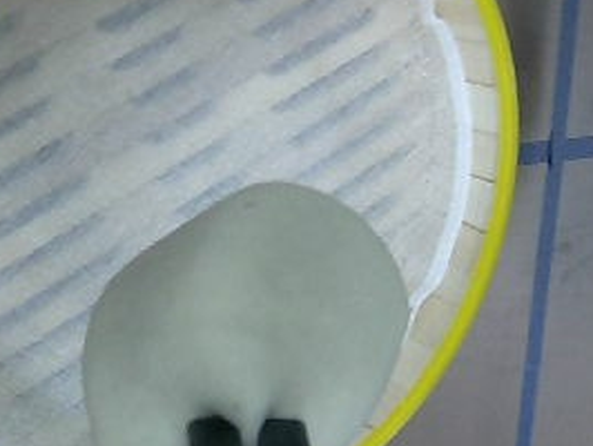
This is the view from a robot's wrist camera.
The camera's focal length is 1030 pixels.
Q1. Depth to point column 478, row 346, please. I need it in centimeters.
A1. 48 centimeters

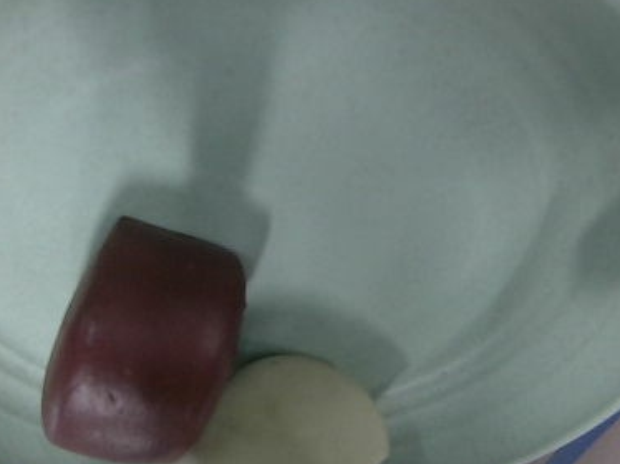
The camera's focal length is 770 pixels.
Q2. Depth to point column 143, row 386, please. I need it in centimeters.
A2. 16 centimeters

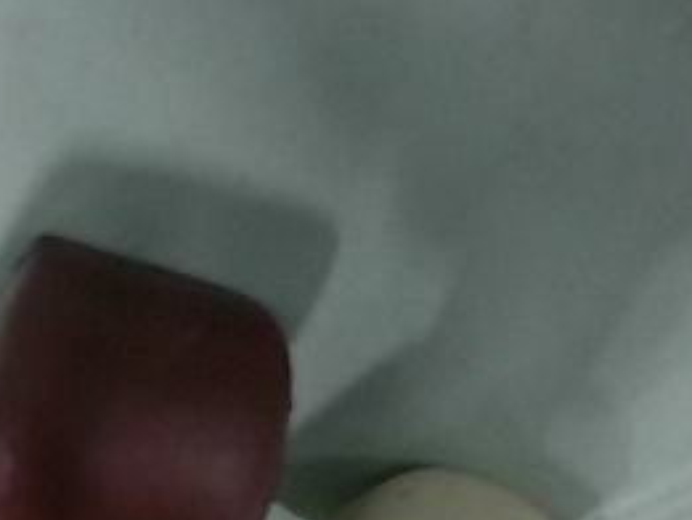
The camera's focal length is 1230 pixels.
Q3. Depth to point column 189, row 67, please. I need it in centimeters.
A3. 13 centimeters

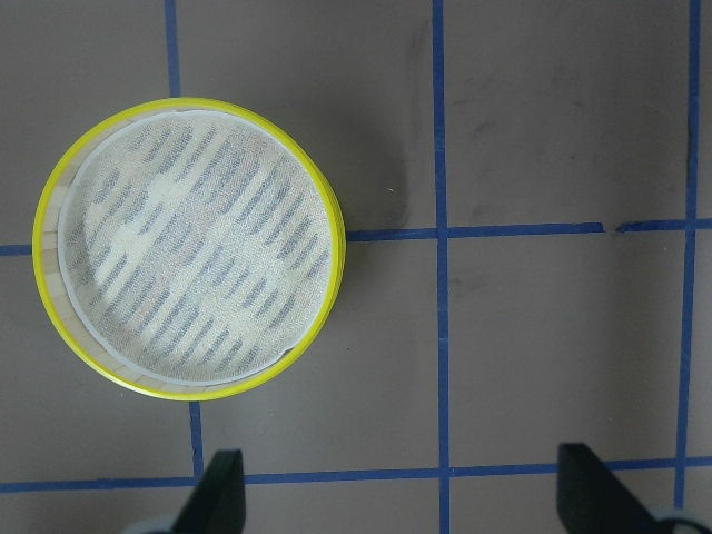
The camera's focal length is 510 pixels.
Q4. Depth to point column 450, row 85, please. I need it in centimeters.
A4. 47 centimeters

